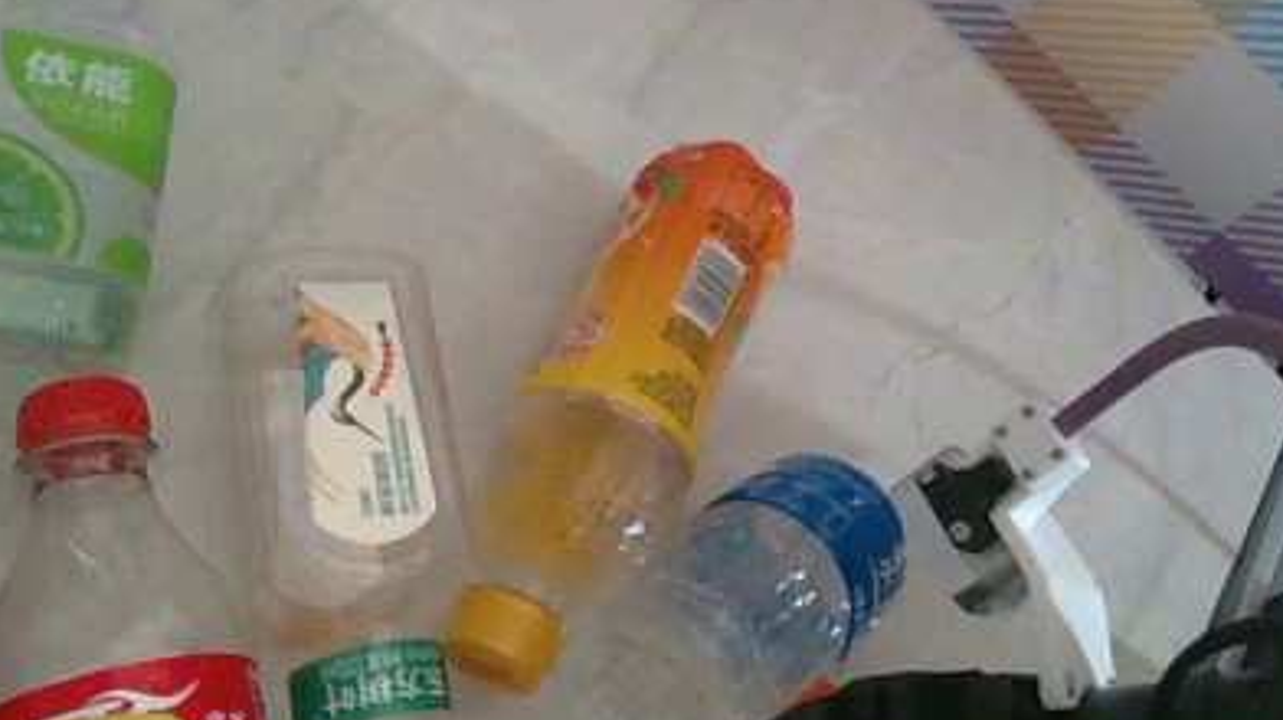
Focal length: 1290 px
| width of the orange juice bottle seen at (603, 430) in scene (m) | 0.059 |
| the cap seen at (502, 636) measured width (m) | 0.030 |
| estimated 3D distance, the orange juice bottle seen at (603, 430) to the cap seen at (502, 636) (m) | 0.071 |
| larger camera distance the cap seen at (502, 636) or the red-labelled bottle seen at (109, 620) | cap |
